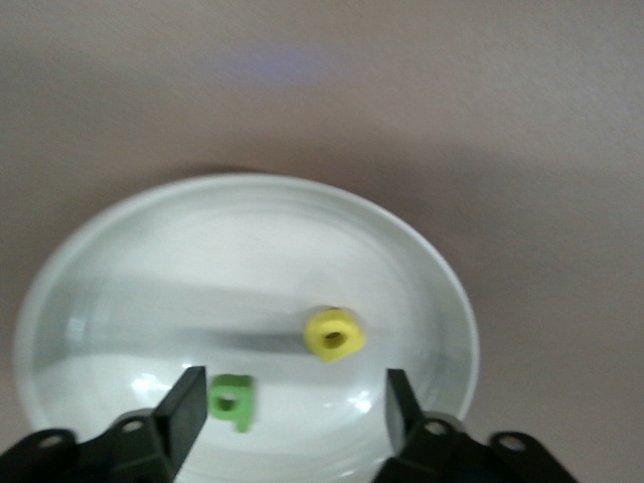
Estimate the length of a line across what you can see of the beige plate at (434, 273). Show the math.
Real size ≈ 18.8 cm
Edges: (17, 328), (476, 328)
Size in pixels = 476 - 17 = 459 px
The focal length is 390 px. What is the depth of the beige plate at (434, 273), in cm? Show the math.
Depth = focal length * real size / size in pixels = 390 * 18.8 / 459 = 16.0 cm
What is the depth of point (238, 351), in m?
0.19
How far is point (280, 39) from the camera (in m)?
0.15
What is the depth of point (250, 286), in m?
0.18
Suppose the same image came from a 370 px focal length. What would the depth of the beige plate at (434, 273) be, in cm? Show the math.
Depth = focal length * real size / size in pixels = 370 * 18.8 / 459 = 15.2 cm
